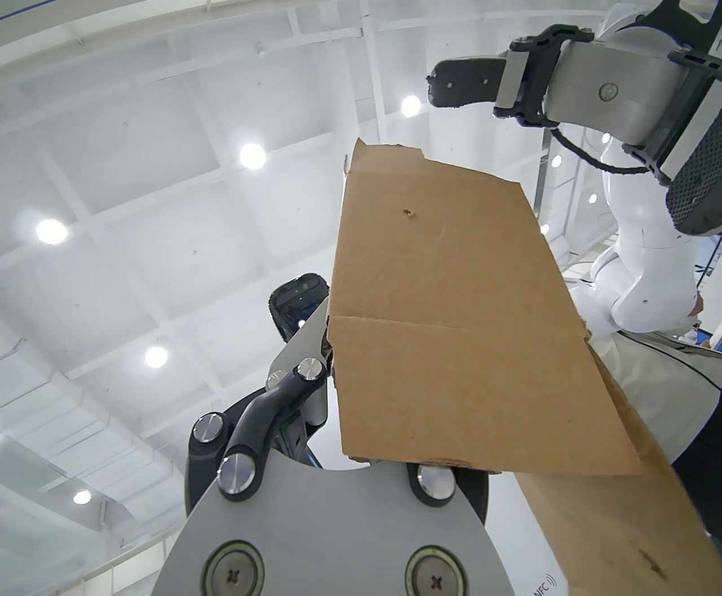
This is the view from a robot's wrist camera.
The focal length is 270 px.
In terms of distance to the camera, between the surface at [321, 161] and the surface at [562, 286] the larger belongs to the surface at [321, 161].
The estimated depth of the surface at [489, 366] from the camera is 6.7 centimeters.
Between the surface at [331, 71] and the surface at [321, 161], the distance is 107.0 centimeters.
Measured from the camera, the surface at [364, 329] is 7.2 centimeters away.
The distance separating the surface at [508, 368] and the surface at [414, 291] is roughly 3.2 centimeters.
Relative to the camera, the surface at [331, 71] sits at a depth of 326.4 centimeters.
